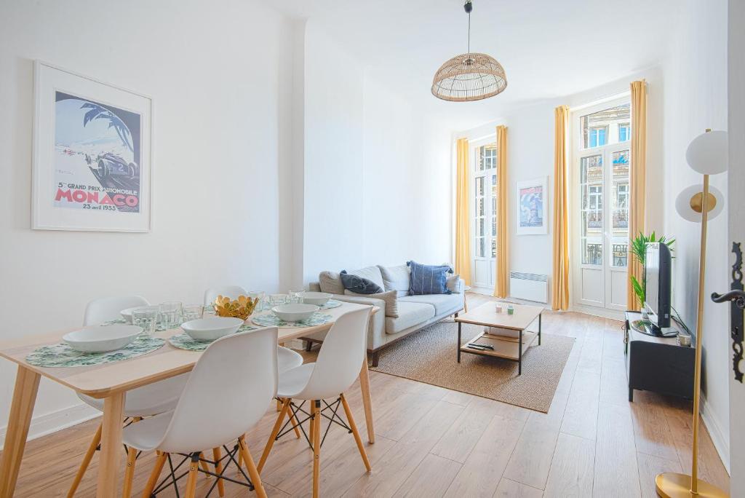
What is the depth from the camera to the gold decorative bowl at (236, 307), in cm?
168.9
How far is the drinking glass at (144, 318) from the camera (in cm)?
154.0
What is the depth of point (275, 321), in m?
1.72
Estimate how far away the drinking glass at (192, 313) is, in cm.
177.4
